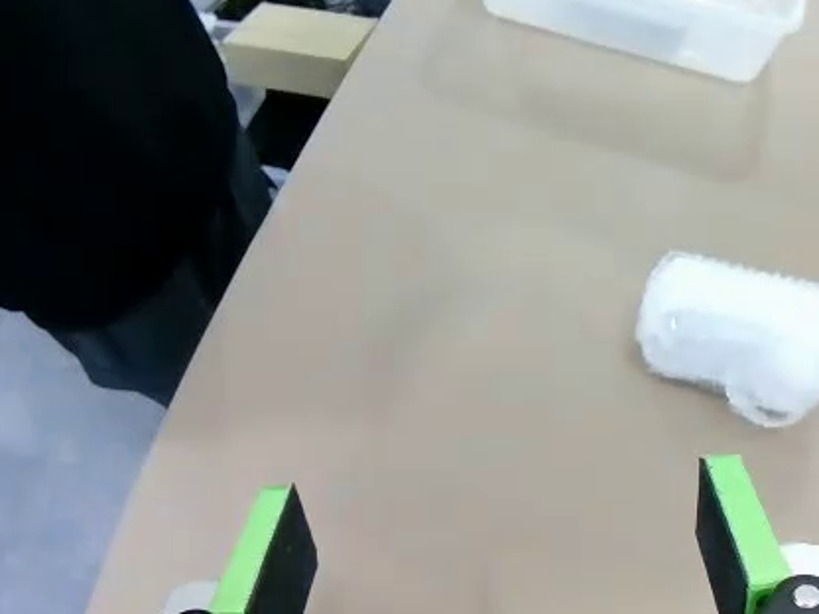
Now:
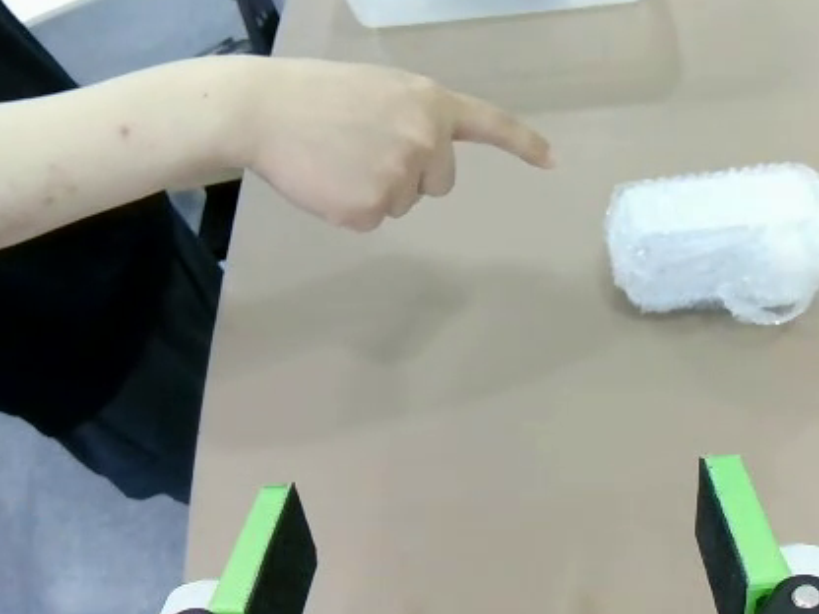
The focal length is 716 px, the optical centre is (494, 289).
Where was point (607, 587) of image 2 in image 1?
[531, 604]
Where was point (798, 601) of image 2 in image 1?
on the gripper
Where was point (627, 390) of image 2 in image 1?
[610, 435]
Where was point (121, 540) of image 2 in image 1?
[68, 391]
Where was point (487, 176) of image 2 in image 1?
[552, 193]
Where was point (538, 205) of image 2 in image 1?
[589, 238]
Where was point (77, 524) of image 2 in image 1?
[32, 362]
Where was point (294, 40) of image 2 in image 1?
out of view
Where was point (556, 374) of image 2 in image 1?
[553, 397]
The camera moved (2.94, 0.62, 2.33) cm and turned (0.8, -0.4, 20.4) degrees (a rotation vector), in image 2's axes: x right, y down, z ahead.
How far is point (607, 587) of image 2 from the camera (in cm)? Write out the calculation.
In image 1: (531, 604)
Lens distortion: too large to triangulate
Depth ≈ 41.7 cm
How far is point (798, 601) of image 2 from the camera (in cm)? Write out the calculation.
In image 1: it moves with the camera, so can't triangulate
Depth ≈ 9.2 cm
